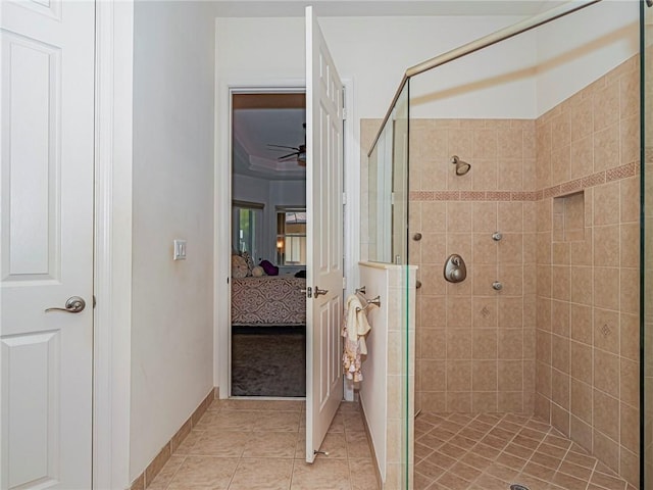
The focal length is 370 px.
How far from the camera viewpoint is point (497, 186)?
8.57ft

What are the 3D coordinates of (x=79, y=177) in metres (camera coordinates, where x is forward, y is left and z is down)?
(1.55, 1.02, -0.28)

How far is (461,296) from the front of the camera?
262cm

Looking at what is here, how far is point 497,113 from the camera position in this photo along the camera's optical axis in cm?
271

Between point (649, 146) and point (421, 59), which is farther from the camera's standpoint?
point (421, 59)

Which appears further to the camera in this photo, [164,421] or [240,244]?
[240,244]

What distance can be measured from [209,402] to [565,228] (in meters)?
2.66

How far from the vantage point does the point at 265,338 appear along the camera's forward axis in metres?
4.82

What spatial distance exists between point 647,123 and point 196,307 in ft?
8.06

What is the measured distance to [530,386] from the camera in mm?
2586

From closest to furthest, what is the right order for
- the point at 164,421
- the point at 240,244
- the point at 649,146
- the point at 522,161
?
the point at 649,146 → the point at 164,421 → the point at 522,161 → the point at 240,244

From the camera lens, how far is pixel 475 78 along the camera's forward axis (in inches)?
109

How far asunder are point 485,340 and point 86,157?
2.57 meters

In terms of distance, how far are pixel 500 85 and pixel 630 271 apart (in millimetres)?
1614

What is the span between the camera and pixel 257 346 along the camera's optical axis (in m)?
4.38

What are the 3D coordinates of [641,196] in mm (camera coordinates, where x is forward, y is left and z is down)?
(1505, -1264, -195)

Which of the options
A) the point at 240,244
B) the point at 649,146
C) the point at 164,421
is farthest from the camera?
the point at 240,244

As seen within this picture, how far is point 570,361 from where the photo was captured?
2221mm

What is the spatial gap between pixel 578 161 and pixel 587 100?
1.11 ft

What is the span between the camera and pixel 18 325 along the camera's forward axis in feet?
4.59

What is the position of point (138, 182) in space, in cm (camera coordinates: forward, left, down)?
(167, 84, -28)

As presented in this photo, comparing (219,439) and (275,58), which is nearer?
(219,439)

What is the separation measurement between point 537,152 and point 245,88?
2.17 meters
